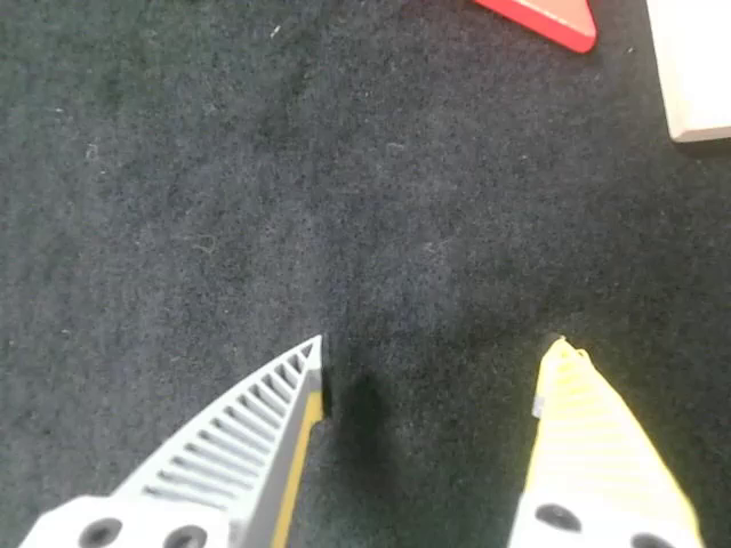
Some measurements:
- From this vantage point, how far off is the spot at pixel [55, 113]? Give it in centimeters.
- ~15.7cm
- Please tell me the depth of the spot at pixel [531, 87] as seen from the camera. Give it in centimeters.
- ~14.1cm
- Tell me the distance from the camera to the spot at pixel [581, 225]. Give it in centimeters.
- ~13.5cm
